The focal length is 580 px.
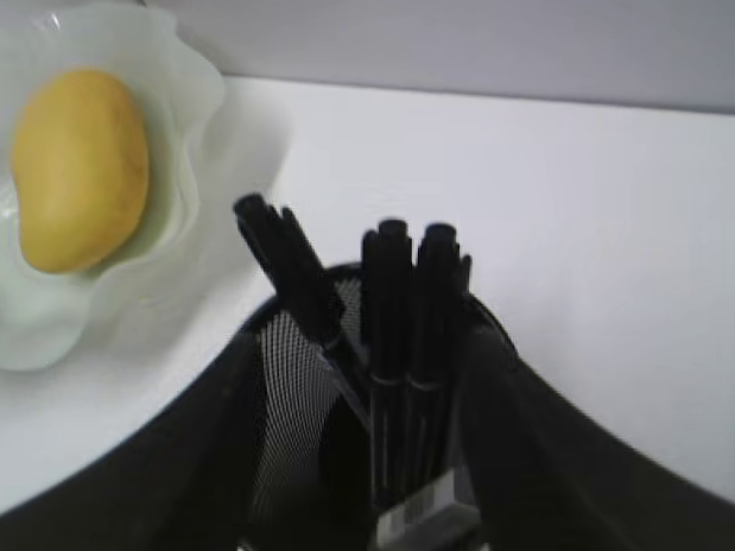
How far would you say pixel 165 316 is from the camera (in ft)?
0.93

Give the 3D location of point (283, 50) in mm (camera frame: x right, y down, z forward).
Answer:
(-46, -124, 318)

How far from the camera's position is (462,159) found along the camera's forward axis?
0.937ft

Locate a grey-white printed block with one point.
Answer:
(426, 515)

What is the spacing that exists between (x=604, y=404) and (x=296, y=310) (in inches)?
5.63

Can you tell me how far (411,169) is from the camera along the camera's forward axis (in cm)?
29.1

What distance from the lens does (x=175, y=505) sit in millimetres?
69

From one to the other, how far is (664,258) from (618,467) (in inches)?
7.56

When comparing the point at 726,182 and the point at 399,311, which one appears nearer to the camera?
the point at 399,311

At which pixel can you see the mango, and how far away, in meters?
(80, 169), 0.278 meters

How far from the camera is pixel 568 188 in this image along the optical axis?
0.27 metres

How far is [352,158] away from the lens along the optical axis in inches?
11.94

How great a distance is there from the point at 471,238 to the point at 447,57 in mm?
92

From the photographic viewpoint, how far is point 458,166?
28.4 centimetres

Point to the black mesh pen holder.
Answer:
(284,371)

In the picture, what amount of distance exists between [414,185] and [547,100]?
0.259 feet

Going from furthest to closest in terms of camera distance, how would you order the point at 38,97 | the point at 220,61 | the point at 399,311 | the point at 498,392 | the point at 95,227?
the point at 220,61
the point at 38,97
the point at 95,227
the point at 399,311
the point at 498,392

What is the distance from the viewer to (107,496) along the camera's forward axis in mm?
68

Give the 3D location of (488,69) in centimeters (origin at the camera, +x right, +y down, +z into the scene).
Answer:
(5.9, -10.1, 28.2)

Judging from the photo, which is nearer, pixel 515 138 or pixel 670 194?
pixel 670 194
